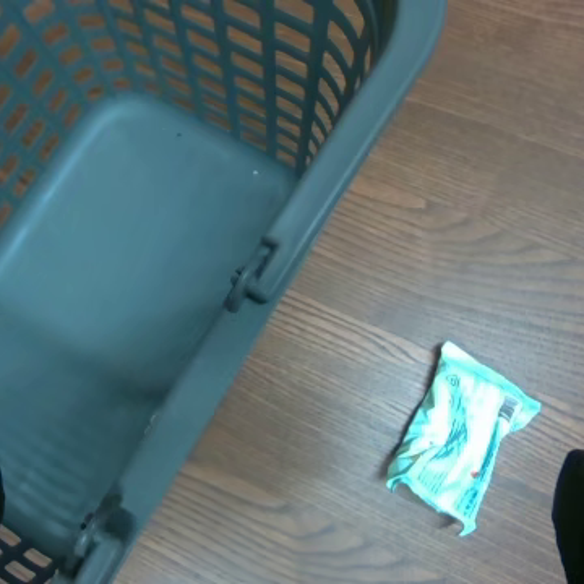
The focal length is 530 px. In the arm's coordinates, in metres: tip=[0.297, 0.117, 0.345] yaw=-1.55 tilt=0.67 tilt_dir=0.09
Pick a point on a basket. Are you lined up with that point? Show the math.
Basket: at (51, 171)
Where the gripper would land if lowered straight down: (289, 423)
Error right in the picture ~ -0.212 m
Error up in the picture ~ 0.215 m
Picture right, in the arm's axes = (cos(yaw), sin(yaw)) = (cos(-1.55), sin(-1.55)) = (0.021, -1.000)
Picture up, in the arm's axes = (-sin(yaw), cos(yaw)) = (1.000, 0.021)
Move = error right * picture right + error up * picture up = -0.212 * (0.021, -1.000) + 0.215 * (1.000, 0.021) = (0.211, 0.217) m
Goal = tip + move = (0.297, 0.117) + (0.211, 0.217) = (0.508, 0.334) m
Distance to move = sqrt(0.211**2 + 0.217**2) = 0.303 m
Lined up (within 0.02 m)? 0.303 >= 0.02, so no
